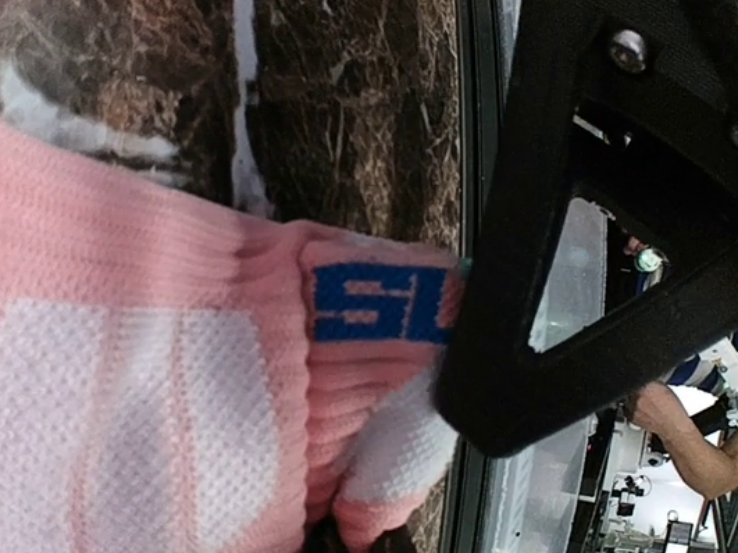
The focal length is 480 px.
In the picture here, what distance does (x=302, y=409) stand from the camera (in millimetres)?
74

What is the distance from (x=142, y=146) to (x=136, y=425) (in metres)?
0.039

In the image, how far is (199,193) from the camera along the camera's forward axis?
7.1 centimetres

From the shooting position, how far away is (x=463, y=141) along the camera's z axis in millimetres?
160

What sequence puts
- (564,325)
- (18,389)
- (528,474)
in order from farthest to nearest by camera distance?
(564,325) > (528,474) > (18,389)

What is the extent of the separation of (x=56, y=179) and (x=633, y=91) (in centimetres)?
8.1

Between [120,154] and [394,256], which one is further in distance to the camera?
[394,256]

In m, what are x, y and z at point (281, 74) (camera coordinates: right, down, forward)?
(-0.017, -0.039, 0.085)

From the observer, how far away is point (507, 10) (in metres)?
0.205

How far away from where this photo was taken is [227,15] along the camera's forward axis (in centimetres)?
7.2

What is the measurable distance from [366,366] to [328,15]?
0.076 meters

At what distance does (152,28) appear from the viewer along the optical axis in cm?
6.1

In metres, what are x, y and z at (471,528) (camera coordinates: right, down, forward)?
(0.048, 0.115, 0.195)

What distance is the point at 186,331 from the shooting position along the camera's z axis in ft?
0.210

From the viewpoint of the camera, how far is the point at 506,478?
8.46 inches

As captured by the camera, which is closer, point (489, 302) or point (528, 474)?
point (489, 302)

